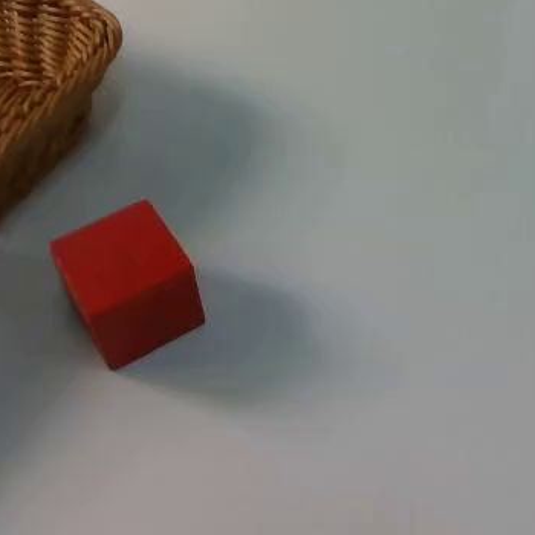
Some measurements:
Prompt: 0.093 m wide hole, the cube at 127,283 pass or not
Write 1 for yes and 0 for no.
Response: 1

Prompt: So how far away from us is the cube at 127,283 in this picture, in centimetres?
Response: About 41.1 cm

